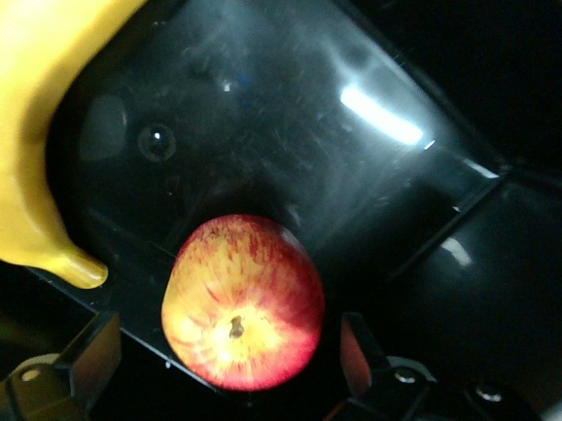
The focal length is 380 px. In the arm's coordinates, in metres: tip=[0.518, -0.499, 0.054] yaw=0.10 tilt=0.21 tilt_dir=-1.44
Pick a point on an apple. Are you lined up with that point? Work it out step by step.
Apple: at (243, 299)
Where the gripper would land: (230, 334)
Error right in the image ≈ 0.007 m
Error up in the image ≈ 0.027 m
Image right, in the arm's axes = (cos(yaw), sin(yaw)) = (cos(0.10), sin(0.10)) = (0.995, 0.100)
Image up, in the arm's axes = (-sin(yaw), cos(yaw)) = (-0.100, 0.995)
Move = error right × image right + error up × image up = 0.007 × (0.995, 0.100) + 0.027 × (-0.100, 0.995) = (0.004, 0.028) m
New position = tip + move = (0.518, -0.499) + (0.004, 0.028) = (0.522, -0.471) m
Distance to move = √(0.004² + 0.028²) = 0.028 m
Lined up (within 0.02 m)? 0.028 ≥ 0.02, so no
